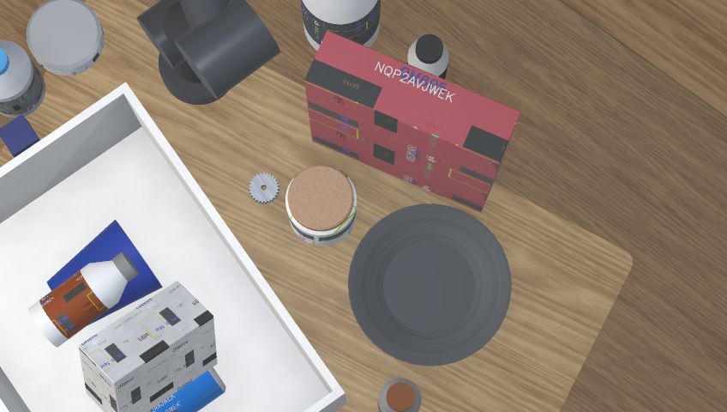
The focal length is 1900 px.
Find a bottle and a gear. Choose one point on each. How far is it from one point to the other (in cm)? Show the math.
Bottle: pixel (82, 298), depth ≈ 200.0 cm
Gear: pixel (260, 184), depth ≈ 214.7 cm
Offset across the image ≈ 21.6 cm
Depth offset = 214.7 - 200.0 = 14.7 cm
Straight-line distance = √(offset across the image² + depth offset²) = √(21.6² + 14.7²) = 26.1 cm
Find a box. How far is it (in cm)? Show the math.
Position in the image: (149, 352)
Edge pixels: (88, 394), (210, 313)
Size in the image = √((210 - 88)² + (394 - 313)²) = 146 px
Physical size ≈ 15.6 cm
Depth = focal length · physical size / size in the image = 1900 · 15.6 / 146 = 203.0 cm
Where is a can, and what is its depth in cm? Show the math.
Position in the image: (65, 36)
Edge pixels: (27, 37), (104, 37)
Size in the image = 104 - 27 = 77 px
Physical size ≈ 8.7 cm
Depth = focal length · physical size / size in the image = 1900 · 8.7 / 77 = 214.7 cm
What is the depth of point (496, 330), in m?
2.105
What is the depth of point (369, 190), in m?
2.156
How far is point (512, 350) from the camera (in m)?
2.126
